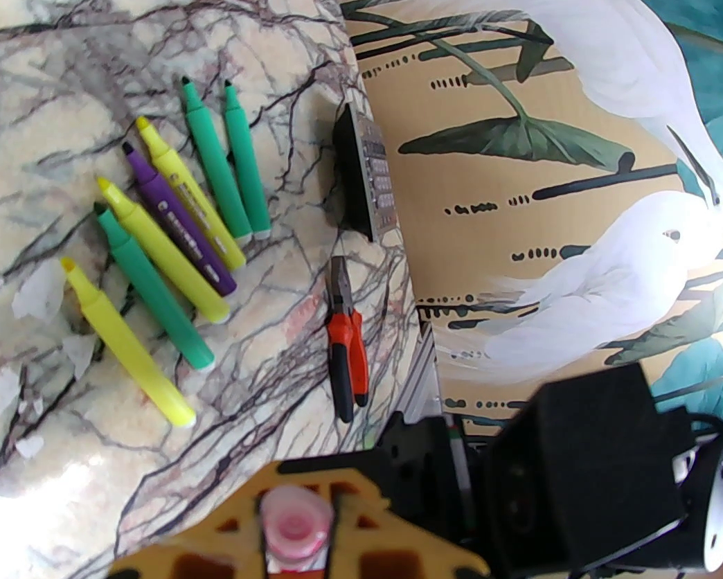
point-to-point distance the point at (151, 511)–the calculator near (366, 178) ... 335 mm
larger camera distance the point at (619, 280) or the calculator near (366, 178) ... The point at (619, 280)
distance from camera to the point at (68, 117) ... 191 mm
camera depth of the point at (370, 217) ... 437 mm
